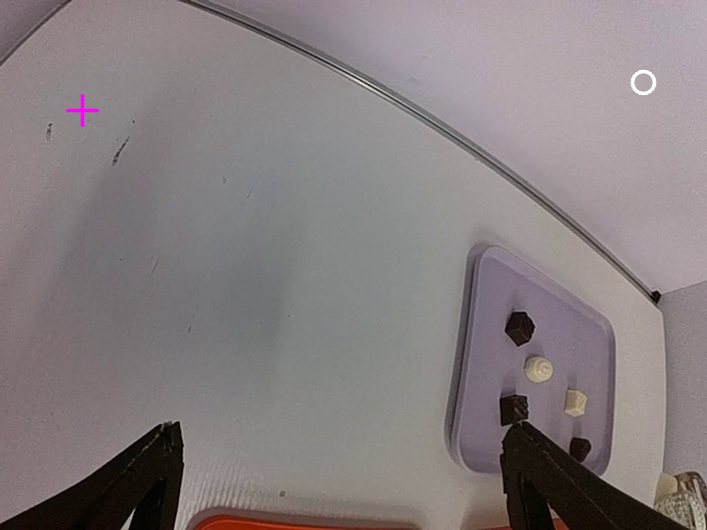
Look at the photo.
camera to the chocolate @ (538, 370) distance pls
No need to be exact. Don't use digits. Thirty-three centimetres
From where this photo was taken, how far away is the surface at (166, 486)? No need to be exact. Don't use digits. Eight centimetres
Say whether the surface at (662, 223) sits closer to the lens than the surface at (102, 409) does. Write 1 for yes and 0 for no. 0
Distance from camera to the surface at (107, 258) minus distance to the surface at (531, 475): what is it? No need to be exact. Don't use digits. Thirteen centimetres
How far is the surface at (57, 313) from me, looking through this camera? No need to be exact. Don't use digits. Eighteen centimetres
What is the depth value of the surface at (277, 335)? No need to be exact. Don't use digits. Twenty-four centimetres
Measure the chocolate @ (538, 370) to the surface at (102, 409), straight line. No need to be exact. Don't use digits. Thirty-eight centimetres
